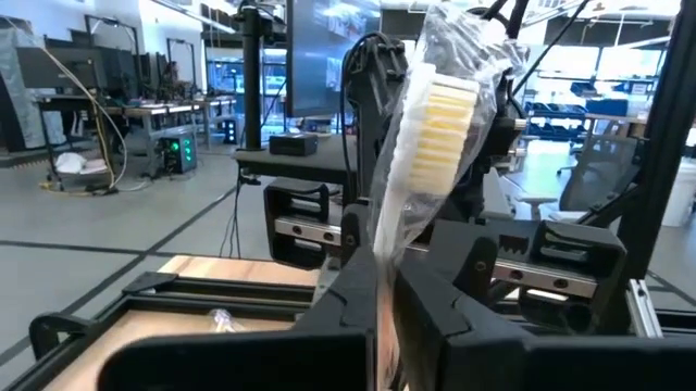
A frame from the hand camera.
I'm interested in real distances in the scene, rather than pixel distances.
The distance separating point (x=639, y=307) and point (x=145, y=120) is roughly 477.6 centimeters.
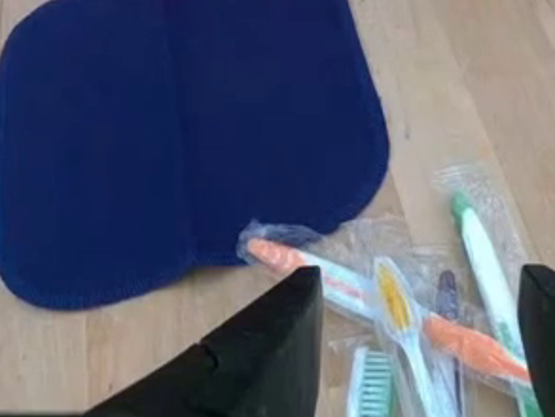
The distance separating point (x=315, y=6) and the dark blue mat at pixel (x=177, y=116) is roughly 9.2 centimeters.
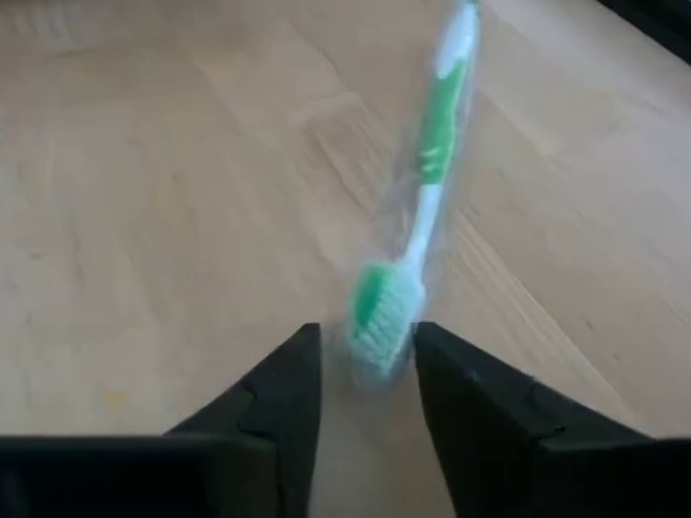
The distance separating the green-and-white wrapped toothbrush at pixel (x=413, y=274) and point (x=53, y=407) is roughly 8.9 centimeters.
